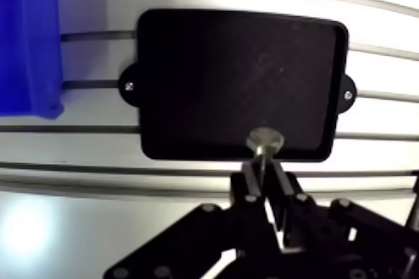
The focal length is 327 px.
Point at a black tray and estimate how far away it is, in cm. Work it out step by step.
Position in the image: (236, 74)
Endpoints: (235, 161), (238, 11)
Span in pixels = √((238 - 235)² + (161 - 11)²) = 150 px
Real span ≈ 15.1 cm
Distance from the camera = focal length · real span / span in pixels = 327 · 15.1 / 150 = 32.9 cm
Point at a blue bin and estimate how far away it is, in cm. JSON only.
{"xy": [2, 49], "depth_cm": 29.2}
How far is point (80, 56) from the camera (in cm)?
30.5
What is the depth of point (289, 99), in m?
0.318
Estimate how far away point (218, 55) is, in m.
0.300
